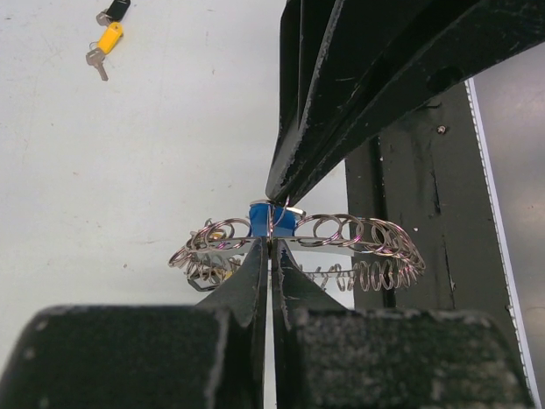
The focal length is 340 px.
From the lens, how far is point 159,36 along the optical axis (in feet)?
1.55

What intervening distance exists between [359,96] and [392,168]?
315 mm

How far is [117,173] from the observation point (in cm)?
41.2

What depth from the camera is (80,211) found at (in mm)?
399

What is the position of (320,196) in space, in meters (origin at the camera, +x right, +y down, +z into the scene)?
(0.055, -0.009, 0.394)

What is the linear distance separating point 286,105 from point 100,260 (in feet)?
1.10

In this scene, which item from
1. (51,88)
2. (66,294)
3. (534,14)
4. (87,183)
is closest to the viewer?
(534,14)

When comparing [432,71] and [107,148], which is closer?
[432,71]

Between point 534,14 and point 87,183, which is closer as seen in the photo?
point 534,14

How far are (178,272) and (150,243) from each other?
0.05 metres

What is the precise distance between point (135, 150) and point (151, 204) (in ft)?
0.25

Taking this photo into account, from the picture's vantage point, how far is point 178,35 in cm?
47.2

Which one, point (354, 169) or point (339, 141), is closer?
point (339, 141)

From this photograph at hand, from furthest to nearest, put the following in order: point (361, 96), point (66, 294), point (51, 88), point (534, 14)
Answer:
1. point (51, 88)
2. point (66, 294)
3. point (361, 96)
4. point (534, 14)

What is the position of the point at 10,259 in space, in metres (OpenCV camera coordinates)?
(-0.297, 0.062, 0.384)

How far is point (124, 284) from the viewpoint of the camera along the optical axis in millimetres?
371

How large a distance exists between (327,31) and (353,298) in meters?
0.31

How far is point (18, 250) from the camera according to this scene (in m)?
0.39

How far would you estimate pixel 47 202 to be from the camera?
404 millimetres

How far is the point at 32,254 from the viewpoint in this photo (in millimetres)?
385

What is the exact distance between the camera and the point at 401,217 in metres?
0.38

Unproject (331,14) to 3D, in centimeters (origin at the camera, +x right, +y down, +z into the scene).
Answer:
(1.5, -4.9, 8.7)

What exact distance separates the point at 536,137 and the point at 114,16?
22.56 inches
